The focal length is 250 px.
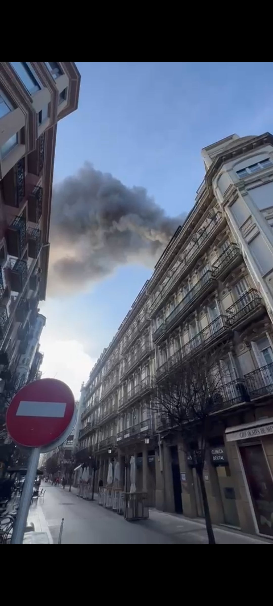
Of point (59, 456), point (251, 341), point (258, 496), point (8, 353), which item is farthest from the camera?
point (59, 456)

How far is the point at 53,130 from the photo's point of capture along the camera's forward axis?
14180mm

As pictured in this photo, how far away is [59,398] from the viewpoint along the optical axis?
2.02 m

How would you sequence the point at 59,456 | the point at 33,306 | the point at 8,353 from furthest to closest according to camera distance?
the point at 59,456, the point at 33,306, the point at 8,353

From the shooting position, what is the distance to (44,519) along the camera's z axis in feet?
33.8

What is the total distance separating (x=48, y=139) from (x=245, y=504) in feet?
63.7

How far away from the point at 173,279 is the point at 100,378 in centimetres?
2375

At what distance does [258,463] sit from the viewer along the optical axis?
27.7ft

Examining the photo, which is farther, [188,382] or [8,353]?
[8,353]

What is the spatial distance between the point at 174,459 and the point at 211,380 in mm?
6656

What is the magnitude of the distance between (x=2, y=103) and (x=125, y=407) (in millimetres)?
21011

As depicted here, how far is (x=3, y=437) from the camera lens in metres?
18.1

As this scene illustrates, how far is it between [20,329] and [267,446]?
19990mm

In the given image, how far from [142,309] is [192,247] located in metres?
9.83

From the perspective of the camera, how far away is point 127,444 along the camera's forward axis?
63.9 feet

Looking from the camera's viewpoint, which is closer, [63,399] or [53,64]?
[63,399]

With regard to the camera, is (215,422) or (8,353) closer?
(215,422)

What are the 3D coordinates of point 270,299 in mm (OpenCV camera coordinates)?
(4780, -140, 8812)

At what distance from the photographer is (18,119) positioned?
9.10 metres

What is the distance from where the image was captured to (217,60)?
2.12 meters

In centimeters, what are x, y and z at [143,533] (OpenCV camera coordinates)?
(19, 670, 715)

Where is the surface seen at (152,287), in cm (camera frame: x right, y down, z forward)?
(142, -140, 2216)

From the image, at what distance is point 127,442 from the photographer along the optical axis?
19.2m
